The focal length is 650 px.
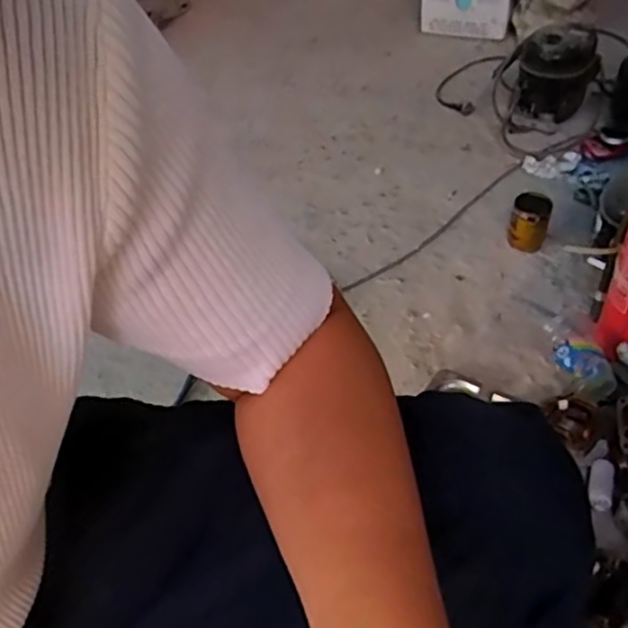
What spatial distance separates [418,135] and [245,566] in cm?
123.3

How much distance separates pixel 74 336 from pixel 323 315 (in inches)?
4.98

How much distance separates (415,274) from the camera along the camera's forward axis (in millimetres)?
1147

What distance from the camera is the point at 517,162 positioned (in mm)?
1372

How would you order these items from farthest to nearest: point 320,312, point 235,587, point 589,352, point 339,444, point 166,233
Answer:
point 589,352, point 235,587, point 320,312, point 339,444, point 166,233

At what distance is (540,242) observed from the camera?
1.153 metres

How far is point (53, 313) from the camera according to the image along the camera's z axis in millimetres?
210

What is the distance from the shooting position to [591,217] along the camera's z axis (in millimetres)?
1170

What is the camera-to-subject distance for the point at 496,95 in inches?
58.91

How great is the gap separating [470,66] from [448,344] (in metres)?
1.016

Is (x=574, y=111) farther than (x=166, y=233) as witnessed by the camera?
Yes

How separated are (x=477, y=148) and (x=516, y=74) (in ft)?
0.597

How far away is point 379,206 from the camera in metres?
1.315

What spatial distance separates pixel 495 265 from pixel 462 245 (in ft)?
0.229

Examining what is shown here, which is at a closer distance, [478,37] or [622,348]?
[622,348]

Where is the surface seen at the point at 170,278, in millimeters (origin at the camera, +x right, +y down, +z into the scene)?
(-53, -13, 239)

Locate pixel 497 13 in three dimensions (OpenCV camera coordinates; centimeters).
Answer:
(49.1, -80.0, 172.8)

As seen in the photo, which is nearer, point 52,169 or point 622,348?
point 52,169

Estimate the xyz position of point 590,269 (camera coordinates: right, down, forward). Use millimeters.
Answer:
(493, -79, 1155)

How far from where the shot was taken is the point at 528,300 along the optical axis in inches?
43.38

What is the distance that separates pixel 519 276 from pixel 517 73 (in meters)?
0.546

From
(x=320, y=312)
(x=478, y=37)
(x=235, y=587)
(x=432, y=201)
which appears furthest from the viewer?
(x=478, y=37)

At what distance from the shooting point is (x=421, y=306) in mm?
1085
